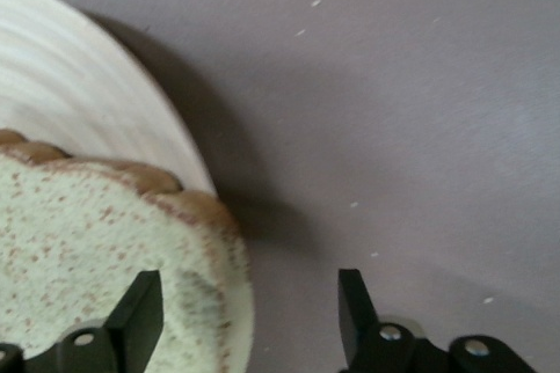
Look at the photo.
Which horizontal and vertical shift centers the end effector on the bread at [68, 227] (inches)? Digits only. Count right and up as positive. -3.0, 0.6
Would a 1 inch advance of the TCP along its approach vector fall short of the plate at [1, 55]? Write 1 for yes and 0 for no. 1
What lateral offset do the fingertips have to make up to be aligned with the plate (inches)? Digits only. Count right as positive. -4.5
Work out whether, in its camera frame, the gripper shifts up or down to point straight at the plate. up
